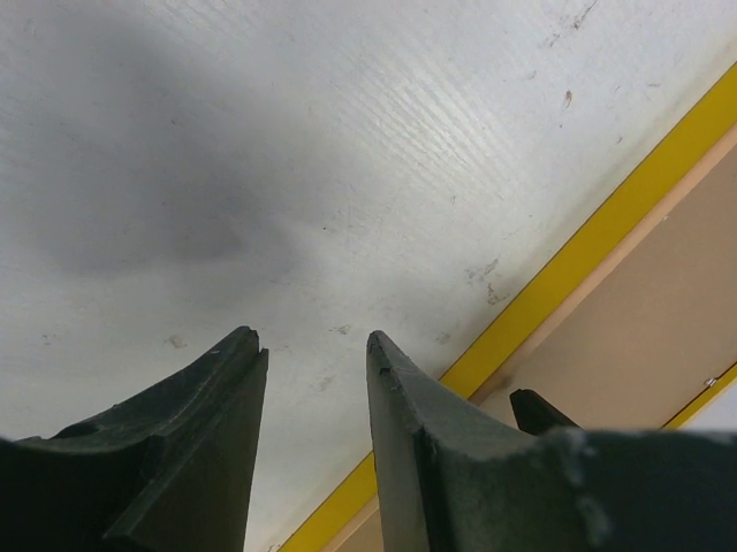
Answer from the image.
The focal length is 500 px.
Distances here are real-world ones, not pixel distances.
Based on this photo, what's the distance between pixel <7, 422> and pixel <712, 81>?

0.320 m.

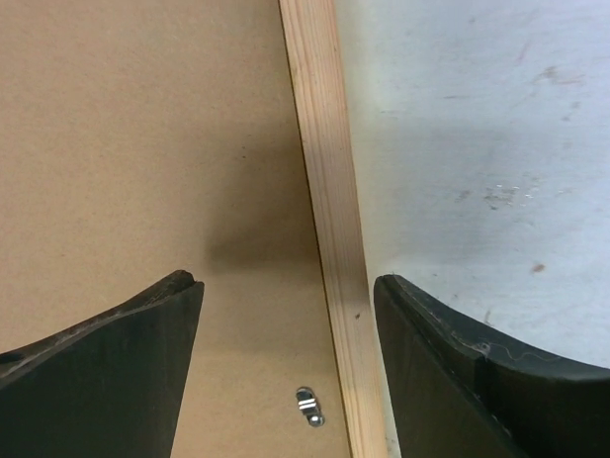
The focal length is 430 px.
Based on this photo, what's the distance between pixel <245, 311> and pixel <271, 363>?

0.027 m.

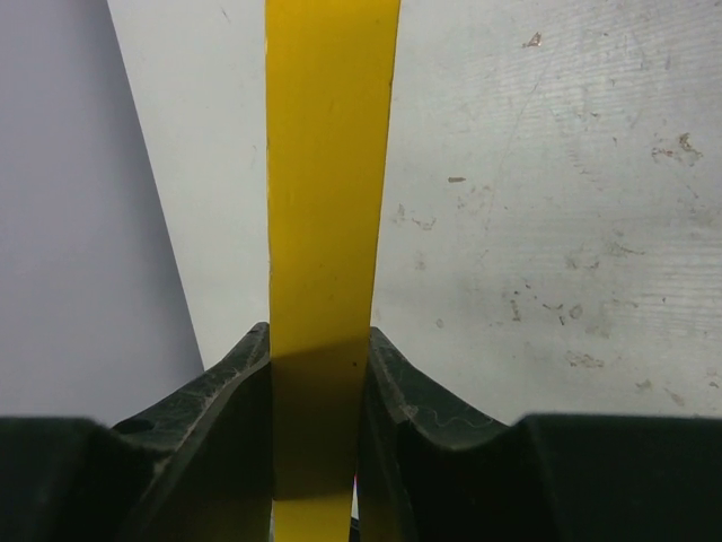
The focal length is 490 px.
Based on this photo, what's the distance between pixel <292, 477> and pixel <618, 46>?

0.260 m.

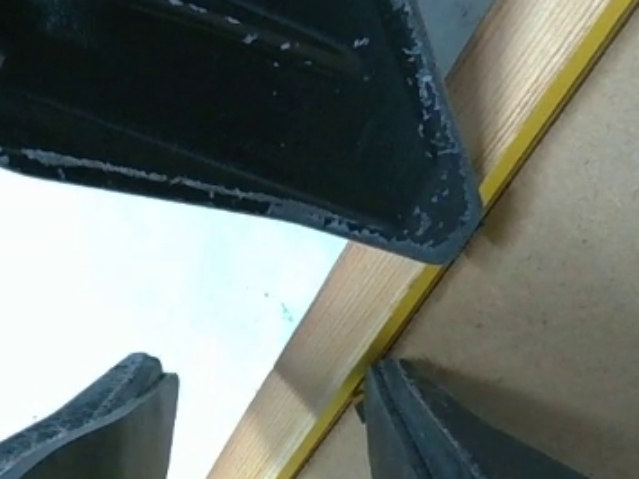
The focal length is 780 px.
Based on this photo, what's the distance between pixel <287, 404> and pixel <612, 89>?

0.087 m.

